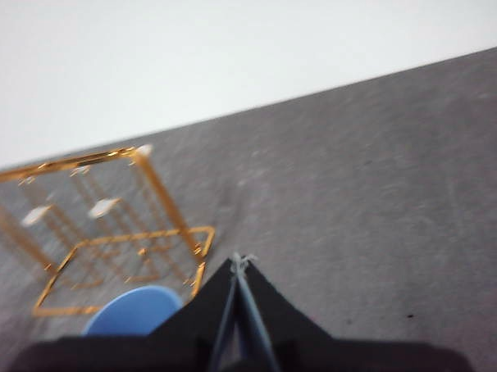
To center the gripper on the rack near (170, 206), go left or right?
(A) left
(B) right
(A) left

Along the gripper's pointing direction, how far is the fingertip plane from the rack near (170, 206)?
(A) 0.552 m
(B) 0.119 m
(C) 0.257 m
(C) 0.257 m

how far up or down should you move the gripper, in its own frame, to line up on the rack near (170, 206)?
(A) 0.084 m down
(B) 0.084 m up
(A) 0.084 m down

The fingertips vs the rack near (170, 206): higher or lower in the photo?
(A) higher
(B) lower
(B) lower

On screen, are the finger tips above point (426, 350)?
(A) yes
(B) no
(A) yes

